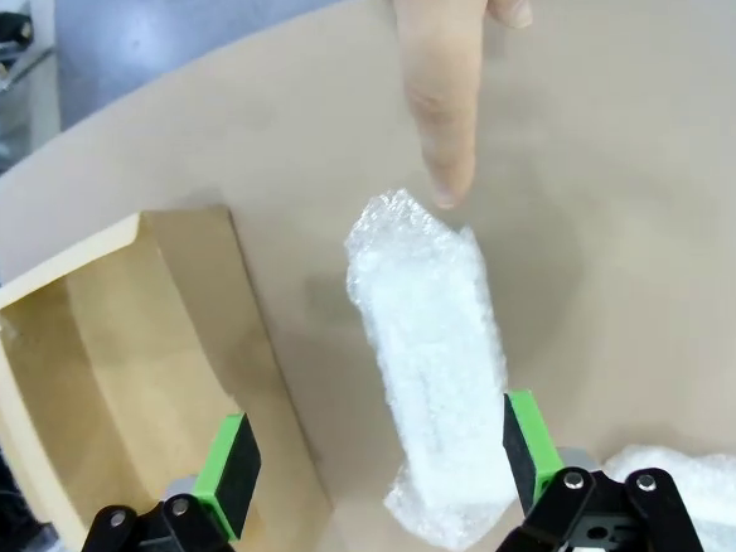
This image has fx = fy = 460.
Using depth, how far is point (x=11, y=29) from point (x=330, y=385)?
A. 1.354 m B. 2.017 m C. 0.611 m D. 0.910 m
B
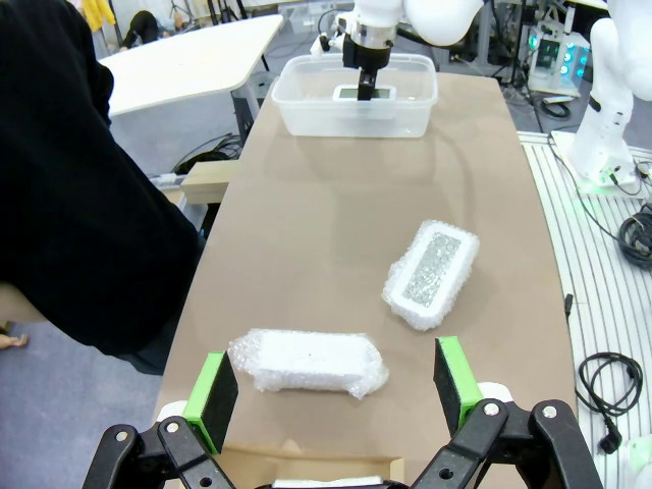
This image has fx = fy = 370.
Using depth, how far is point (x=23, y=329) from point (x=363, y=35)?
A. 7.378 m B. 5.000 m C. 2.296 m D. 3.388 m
C
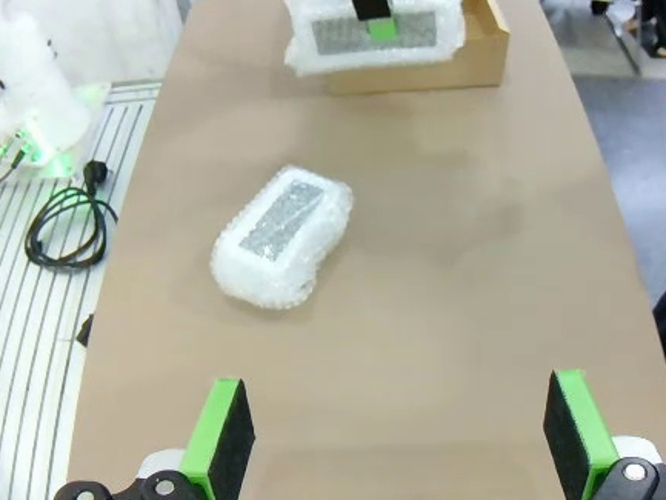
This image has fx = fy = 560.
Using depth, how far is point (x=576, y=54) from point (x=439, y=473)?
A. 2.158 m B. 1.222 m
A
